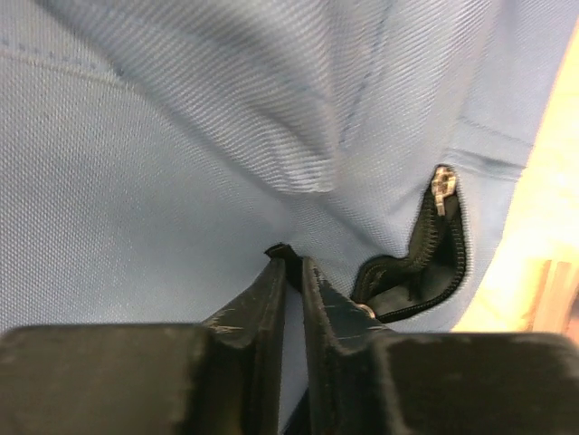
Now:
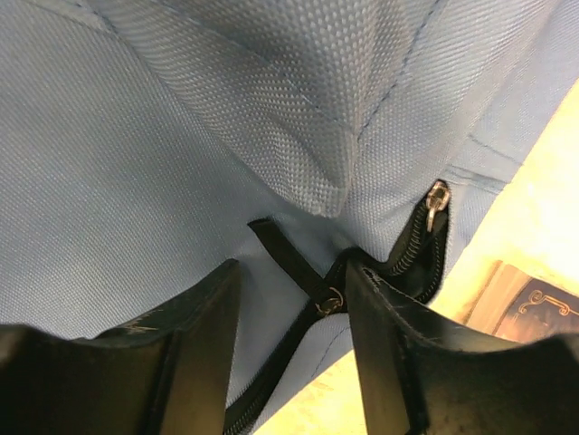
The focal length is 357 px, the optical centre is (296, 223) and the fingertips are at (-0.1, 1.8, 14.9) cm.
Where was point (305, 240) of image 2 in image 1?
[326, 258]
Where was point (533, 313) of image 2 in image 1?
out of view
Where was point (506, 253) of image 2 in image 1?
[555, 251]
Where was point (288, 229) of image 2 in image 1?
[306, 250]
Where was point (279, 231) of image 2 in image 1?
[294, 254]
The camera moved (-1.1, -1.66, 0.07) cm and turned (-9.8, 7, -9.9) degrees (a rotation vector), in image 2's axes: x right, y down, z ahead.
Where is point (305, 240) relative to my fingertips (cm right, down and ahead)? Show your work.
Same point in image 1: (326, 258)
Lens distortion: small
Corrected for the turn = (326, 258) rotated by (9.8, -7, 9.9) degrees = (281, 198)
Parallax in y = 198 - 240 = -42 px
Pixels from centre = 198 - 223 = -25 px
Depth = (focal length × move down - pixels from centre × move ahead) / parallax = (357 × (-1.66) - (-25) × 0.07) / (-42) = (-592.62 - (-1.75)) / (-42) = -590.87 / (-42) = 14.1 cm
Right of the camera = (x - centre x) × depth / focal length = (305 - 296) × 14.1 / 357 = 0.4 cm
Down from the camera = (y - centre y) × depth / focal length = (240 - 223) × 14.1 / 357 = 0.7 cm
From the fingertips = (right, down, depth) - fingertips = (0.4, 0.7, 14.1) - (-0.1, 1.8, 14.9) = (0.5, -1.1, -0.8) cm
Between the fingers? maybe
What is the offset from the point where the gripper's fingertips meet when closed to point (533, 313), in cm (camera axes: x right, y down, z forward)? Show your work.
Same point in image 1: out of view, so can't triangulate
Depth ≈ 21.5 cm
Right of the camera ≈ 14.5 cm
Down from the camera ≈ 5.5 cm
From the fingertips = (right, down, depth) - fingertips = (14.5, 5.5, 21.5) - (-0.1, 1.8, 14.9) = (14.6, 3.7, 6.6) cm
Between the fingers? no
